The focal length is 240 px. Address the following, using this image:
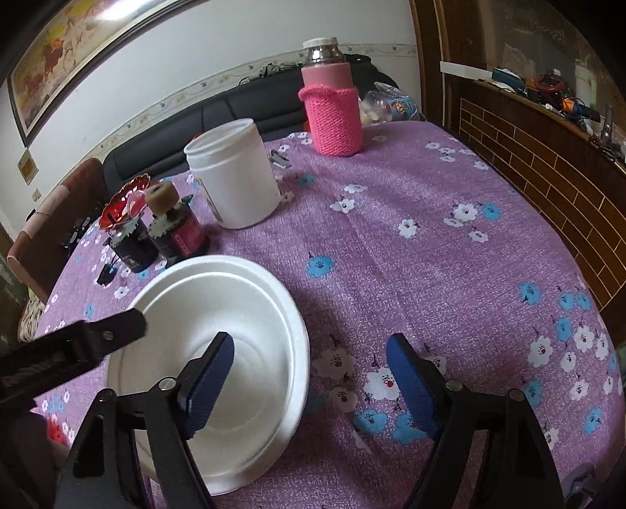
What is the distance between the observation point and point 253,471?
0.242 ft

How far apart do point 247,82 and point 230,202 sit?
1346mm

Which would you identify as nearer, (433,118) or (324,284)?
(324,284)

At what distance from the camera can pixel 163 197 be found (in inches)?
7.65

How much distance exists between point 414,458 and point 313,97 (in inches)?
15.30

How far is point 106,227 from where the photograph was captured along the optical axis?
0.38m

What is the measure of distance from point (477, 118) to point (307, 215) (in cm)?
99.9

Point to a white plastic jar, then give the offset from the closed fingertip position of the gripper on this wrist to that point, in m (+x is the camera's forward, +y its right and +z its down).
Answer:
[235, 176], offset (0.089, -0.074, -0.129)

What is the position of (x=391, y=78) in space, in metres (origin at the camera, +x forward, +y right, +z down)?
(1.095, 0.528, -1.222)

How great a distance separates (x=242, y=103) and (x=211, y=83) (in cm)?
34.2

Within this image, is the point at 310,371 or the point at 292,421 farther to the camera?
the point at 310,371

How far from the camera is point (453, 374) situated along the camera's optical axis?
12.7 centimetres

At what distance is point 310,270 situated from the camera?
0.673 feet

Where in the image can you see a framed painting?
(71, 55)

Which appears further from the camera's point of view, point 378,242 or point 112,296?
point 112,296

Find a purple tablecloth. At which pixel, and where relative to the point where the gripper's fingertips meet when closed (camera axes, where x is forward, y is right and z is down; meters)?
[430, 251], offset (0.060, 0.105, -0.053)

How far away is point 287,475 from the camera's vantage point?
108 millimetres

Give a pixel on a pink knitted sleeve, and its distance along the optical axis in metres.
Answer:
(333, 106), 0.267 metres

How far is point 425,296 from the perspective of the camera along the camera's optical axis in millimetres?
167

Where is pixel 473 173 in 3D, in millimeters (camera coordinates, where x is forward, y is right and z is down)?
(241, 216, -127)

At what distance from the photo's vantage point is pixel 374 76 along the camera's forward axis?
927 millimetres

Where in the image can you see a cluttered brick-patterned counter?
(540,157)
